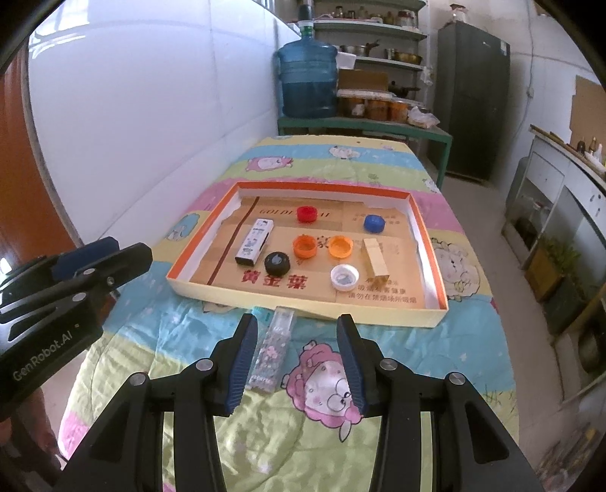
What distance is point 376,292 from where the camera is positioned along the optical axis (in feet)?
0.806

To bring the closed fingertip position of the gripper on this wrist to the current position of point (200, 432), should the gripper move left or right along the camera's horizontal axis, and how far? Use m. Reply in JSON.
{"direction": "left", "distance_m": 0.028}

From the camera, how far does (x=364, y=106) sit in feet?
2.864

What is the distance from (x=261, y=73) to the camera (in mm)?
656

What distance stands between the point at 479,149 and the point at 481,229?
93.0 centimetres

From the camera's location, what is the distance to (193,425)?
0.048 metres

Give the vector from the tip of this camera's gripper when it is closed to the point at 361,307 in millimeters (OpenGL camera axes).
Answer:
(55, -6, -71)

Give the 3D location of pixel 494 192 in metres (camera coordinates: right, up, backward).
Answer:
(1.784, 0.609, -1.512)

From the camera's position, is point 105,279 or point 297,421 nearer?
point 105,279

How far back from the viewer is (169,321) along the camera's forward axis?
0.750 feet

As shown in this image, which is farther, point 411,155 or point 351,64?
point 351,64

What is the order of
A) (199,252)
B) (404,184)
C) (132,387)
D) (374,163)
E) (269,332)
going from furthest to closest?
(374,163)
(404,184)
(199,252)
(269,332)
(132,387)

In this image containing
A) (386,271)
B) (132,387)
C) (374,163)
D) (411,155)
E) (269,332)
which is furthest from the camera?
(411,155)

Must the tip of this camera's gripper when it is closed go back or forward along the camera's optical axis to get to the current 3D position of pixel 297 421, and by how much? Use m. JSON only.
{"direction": "forward", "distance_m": 0.029}

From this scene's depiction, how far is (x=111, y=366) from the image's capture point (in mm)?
181

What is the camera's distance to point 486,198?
1.436 meters

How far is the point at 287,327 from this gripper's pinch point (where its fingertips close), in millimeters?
80

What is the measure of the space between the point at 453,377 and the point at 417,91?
2.168 meters

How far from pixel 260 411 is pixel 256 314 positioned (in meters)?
0.095

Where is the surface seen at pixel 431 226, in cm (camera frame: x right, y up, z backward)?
(21.4, 5.2, -33.0)

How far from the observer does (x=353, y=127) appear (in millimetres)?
879

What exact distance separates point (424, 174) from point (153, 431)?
614mm

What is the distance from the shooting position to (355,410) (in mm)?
161

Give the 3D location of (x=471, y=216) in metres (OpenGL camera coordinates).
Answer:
(1.181, 0.295, -1.256)

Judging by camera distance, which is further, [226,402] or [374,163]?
[374,163]

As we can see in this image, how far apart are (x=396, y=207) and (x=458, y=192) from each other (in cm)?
164.2

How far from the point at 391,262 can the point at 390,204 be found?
0.132 meters
